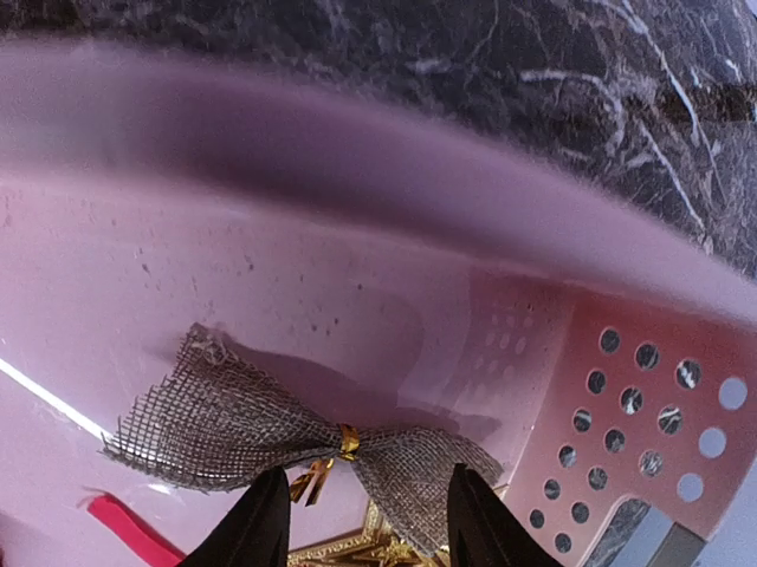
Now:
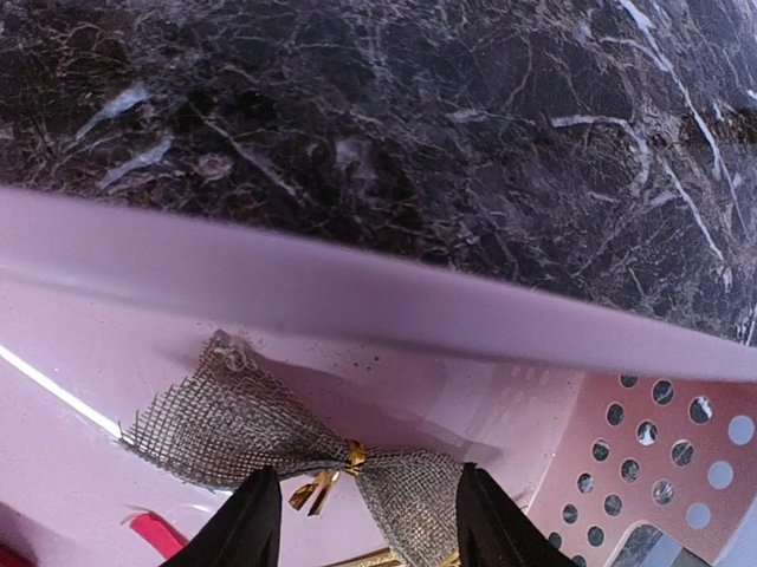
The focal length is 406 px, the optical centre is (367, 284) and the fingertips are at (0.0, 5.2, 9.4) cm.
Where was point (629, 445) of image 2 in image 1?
[613, 415]
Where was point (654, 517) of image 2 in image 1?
[642, 490]
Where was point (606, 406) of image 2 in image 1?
[586, 374]
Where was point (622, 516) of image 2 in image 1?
[608, 490]
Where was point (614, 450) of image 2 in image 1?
[596, 420]
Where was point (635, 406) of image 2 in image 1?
[618, 373]
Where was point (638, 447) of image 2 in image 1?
[622, 416]
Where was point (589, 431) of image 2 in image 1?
[569, 401]
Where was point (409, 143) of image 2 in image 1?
[368, 93]
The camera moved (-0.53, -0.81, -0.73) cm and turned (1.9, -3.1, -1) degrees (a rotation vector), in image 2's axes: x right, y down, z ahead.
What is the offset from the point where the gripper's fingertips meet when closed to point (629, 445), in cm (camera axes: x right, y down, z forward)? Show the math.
In image 1: (613, 415)
Lens distortion: too large to triangulate
Depth ≈ 11.6 cm
Right of the camera ≈ 9.4 cm
Down from the camera ≈ 5.8 cm
From the fingertips = (right, down, depth) - fingertips = (9.4, 5.8, 11.6) - (0.0, 5.2, 9.4) = (9.4, 0.6, 2.2) cm
Is that point where the fingertips would close? no
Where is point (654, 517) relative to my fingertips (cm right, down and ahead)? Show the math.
In image 1: (642, 490)
Lens distortion: too large to triangulate
Depth ≈ 9.7 cm
Right of the camera ≈ 9.7 cm
Down from the camera ≈ 7.9 cm
From the fingertips = (right, down, depth) - fingertips = (9.7, 7.9, 9.7) - (0.0, 5.2, 9.4) = (9.7, 2.7, 0.3) cm
Is that point where the fingertips would close? no
